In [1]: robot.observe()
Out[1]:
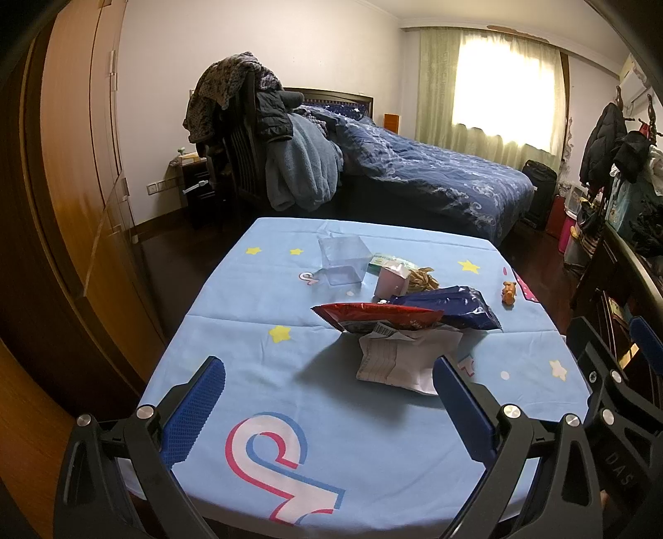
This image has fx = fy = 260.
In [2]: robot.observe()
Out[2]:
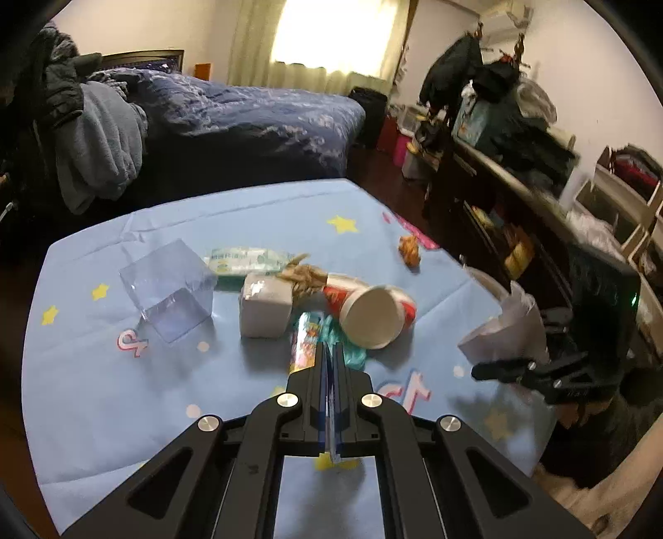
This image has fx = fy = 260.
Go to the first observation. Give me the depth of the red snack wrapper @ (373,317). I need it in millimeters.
227 millimetres
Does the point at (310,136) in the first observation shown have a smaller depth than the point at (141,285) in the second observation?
nope
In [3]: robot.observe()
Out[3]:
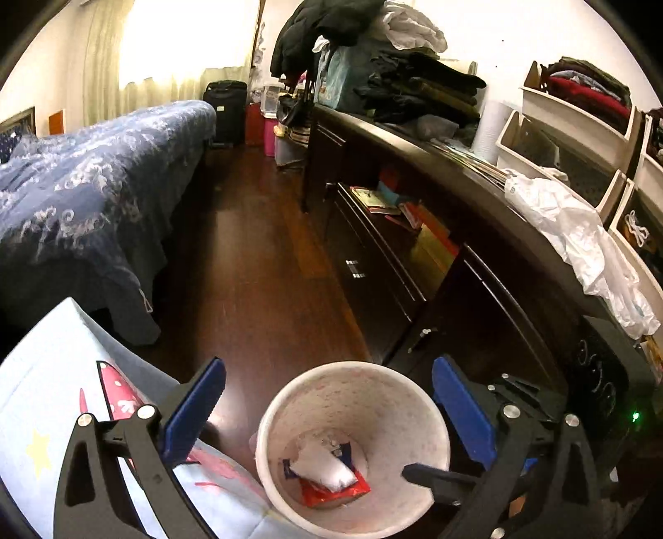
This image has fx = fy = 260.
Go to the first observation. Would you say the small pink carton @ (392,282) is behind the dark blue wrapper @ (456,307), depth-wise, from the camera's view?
yep
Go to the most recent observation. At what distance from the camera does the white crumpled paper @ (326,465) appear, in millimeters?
350 millimetres
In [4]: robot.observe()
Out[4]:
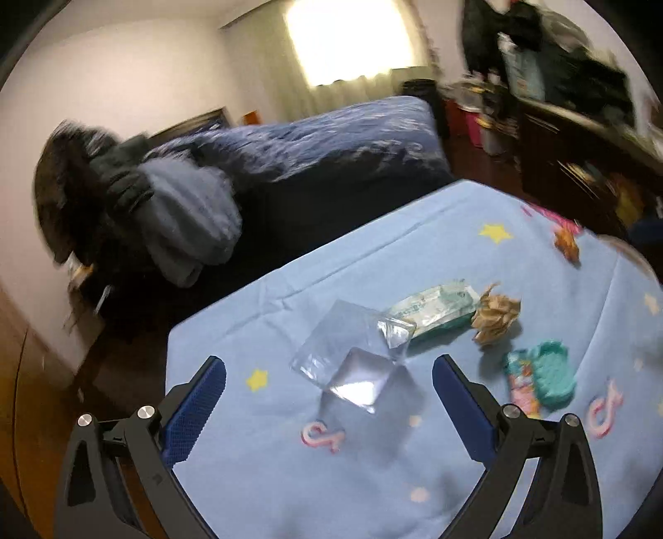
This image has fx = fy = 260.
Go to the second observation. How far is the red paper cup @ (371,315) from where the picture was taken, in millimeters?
199 millimetres
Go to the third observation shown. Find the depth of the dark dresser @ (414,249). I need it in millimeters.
655 millimetres
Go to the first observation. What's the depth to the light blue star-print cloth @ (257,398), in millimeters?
221 millimetres
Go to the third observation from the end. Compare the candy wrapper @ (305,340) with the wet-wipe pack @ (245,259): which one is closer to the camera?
the candy wrapper
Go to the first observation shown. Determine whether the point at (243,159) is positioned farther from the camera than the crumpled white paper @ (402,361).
yep
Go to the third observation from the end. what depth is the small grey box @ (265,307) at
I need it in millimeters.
176 millimetres
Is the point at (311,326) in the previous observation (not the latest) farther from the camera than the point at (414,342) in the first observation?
yep
